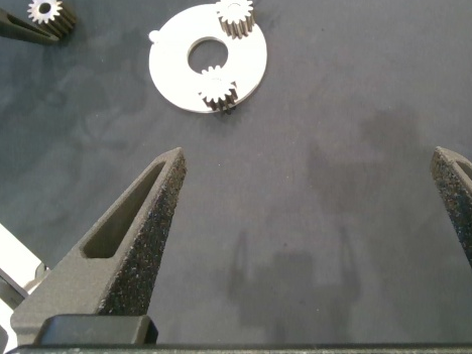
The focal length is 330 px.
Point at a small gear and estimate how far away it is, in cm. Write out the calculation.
Pixel: (236, 16)
Opposite edges: (218, 16), (253, 12)
Apparent size = √((253 - 218)² + (16 - 12)²) = 35 px
True size ≈ 3.8 cm
Depth = focal length × true size / apparent size = 330 × 3.8 / 35 = 35.8 cm
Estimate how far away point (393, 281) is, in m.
0.320
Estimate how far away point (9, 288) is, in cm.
38.4
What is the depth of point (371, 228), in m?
0.332
